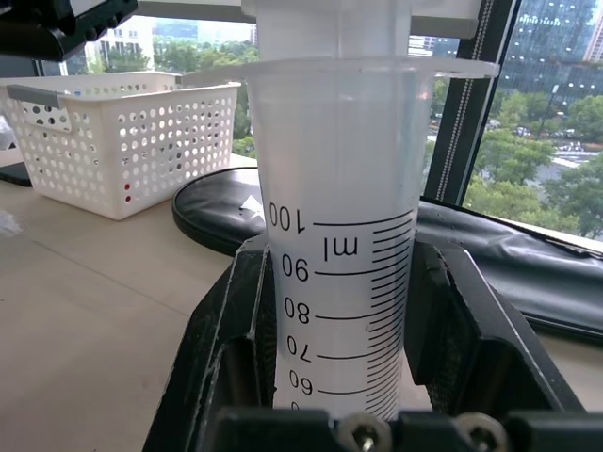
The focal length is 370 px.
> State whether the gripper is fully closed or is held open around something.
Held open around something
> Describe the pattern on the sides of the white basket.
The sides of the basket are covered with rows of small round holes.
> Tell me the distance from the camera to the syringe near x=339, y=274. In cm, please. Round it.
Estimated at 8cm.
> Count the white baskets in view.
There is one white basket.
